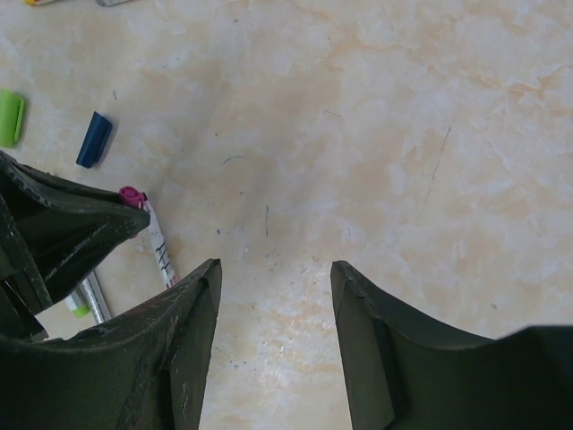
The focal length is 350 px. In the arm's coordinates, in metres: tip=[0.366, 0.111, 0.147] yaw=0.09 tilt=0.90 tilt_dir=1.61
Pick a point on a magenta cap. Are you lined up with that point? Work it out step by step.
Magenta cap: pixel (134, 199)
Where the gripper would land if lowered vertically: (269, 247)
Gap right in the image: about -0.089 m
Gap up in the image: about 0.034 m
Image right, in the arm's axes = (cos(yaw), sin(yaw)) = (cos(0.09), sin(0.09)) = (0.996, 0.090)
Image up, in the arm's axes = (-sin(yaw), cos(yaw)) = (-0.090, 0.996)
Move = gap right * image right + gap up * image up = -0.089 * (0.996, 0.090) + 0.034 * (-0.090, 0.996) = (-0.092, 0.026) m
Target = tip + move = (0.366, 0.111) + (-0.092, 0.026) = (0.274, 0.137) m
Distance to move = sqrt((-0.092)^2 + 0.026^2) = 0.096 m
Lined up (within 0.02 m)? 0.096 >= 0.02, so no
